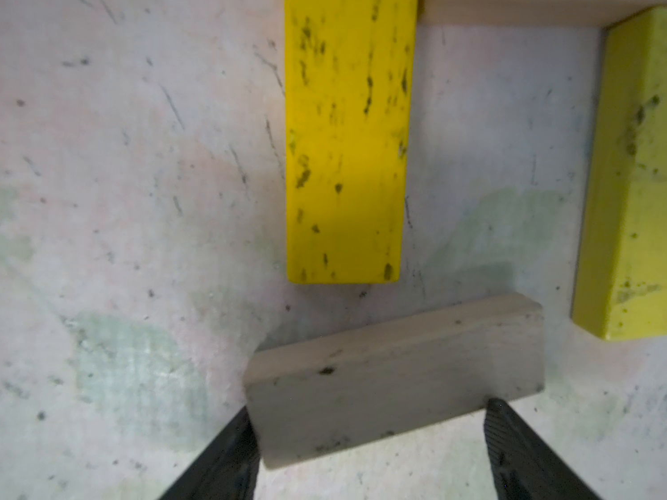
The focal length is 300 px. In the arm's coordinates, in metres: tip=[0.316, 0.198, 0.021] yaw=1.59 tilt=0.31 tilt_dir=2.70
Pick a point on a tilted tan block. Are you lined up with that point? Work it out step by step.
Tilted tan block: at (393, 372)
Going straight down, the gripper lands at: (368, 413)
Offset right in the picture ≈ 0.006 m
Offset up in the picture ≈ 0.018 m
Picture right, in the arm's axes = (cos(yaw), sin(yaw)) = (cos(1.59), sin(1.59)) = (-0.019, 1.000)
Picture up, in the arm's axes = (-sin(yaw), cos(yaw)) = (-1.000, -0.019)
Move = offset right × picture right + offset up × picture up = 0.006 × (-0.019, 1.000) + 0.018 × (-1.000, -0.019) = (-0.018, 0.006) m
New position = tip + move = (0.316, 0.198) + (-0.018, 0.006) = (0.298, 0.204) m
Length of the move = √((-0.018)² + 0.006²) = 0.019 m
Lined up (within 0.02 m)? 0.019 < 0.02, so yes
